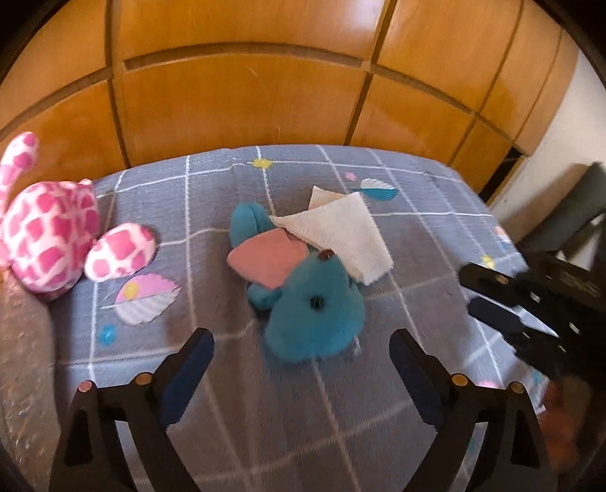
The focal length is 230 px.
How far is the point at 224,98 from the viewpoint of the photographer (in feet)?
0.830

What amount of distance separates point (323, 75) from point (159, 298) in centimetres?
36.2

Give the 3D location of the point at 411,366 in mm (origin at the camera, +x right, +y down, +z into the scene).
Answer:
(45, 42, 80)

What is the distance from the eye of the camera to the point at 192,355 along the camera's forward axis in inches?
3.29

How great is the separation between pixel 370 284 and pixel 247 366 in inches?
5.24

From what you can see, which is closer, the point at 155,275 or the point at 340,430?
the point at 340,430

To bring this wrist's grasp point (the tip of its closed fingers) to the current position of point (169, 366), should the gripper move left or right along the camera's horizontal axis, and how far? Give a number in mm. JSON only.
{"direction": "left", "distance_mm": 50}

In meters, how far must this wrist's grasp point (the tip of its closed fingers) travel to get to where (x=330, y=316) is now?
0.024

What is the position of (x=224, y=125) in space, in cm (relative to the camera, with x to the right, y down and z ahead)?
(-11.3, -20.5, 28.9)

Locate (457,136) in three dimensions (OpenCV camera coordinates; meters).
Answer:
(0.410, -0.333, 0.437)

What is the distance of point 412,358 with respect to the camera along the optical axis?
0.266 feet

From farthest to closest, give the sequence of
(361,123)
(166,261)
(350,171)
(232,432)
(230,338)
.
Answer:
1. (361,123)
2. (350,171)
3. (166,261)
4. (230,338)
5. (232,432)

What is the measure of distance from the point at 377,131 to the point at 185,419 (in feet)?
1.661

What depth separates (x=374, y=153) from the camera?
0.375 m

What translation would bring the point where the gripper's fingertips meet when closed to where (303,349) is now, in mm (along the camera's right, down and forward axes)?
(2, 21, 14)

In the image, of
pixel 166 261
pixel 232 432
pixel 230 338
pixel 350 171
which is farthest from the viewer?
pixel 350 171

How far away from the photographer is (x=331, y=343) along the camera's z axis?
14.5cm

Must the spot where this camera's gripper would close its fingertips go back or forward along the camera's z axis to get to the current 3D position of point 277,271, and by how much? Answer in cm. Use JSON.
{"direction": "forward", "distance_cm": 4.0}

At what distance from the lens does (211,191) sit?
243 mm

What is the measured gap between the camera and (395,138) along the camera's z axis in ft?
1.342

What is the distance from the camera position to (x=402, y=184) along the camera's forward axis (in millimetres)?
334

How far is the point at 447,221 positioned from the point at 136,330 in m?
0.415

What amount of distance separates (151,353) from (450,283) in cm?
31.1

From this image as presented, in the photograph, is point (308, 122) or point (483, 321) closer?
point (483, 321)

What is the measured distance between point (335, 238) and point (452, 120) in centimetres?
48.3

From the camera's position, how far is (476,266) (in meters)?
0.127

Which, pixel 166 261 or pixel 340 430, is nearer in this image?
pixel 340 430
